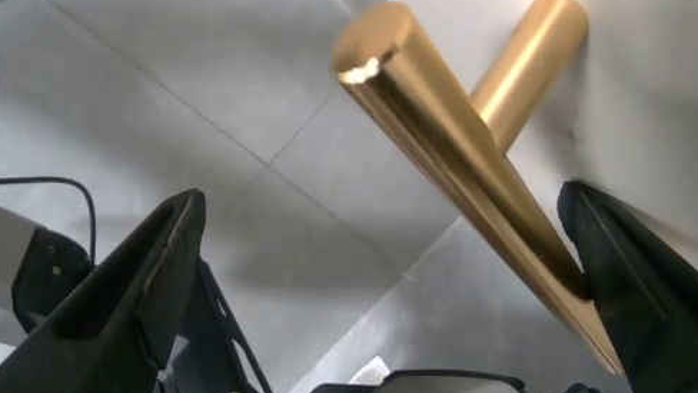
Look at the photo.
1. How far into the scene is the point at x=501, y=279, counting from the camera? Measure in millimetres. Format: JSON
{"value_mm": 770}
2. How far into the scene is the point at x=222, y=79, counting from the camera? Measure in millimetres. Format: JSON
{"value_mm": 543}
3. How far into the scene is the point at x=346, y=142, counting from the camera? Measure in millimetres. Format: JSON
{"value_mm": 657}
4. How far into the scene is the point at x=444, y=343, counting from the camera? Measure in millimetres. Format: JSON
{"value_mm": 779}
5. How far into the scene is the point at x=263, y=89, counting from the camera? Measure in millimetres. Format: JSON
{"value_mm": 568}
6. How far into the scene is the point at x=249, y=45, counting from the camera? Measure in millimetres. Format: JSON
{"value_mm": 532}
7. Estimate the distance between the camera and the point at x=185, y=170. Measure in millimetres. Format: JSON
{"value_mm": 590}
